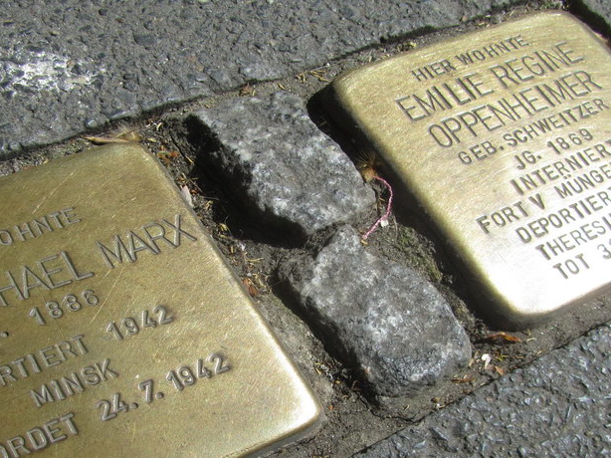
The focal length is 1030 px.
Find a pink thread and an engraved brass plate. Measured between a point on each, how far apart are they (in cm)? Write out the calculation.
Pink thread: pixel (387, 210), depth ≈ 31.1 cm
Engraved brass plate: pixel (538, 161), depth ≈ 31.2 cm
Offset in the image plane ≈ 4.8 cm
Depth offset = 31.2 - 31.1 = 0.1 cm
Straight-line distance = √(offset in the image plane² + depth offset²) = √(4.8² + 0.1²) = 4.8 cm
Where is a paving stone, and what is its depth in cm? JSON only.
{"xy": [379, 317], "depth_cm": 29.1}
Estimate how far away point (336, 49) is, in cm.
34.3
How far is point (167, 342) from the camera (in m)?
0.272
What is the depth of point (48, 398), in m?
0.261
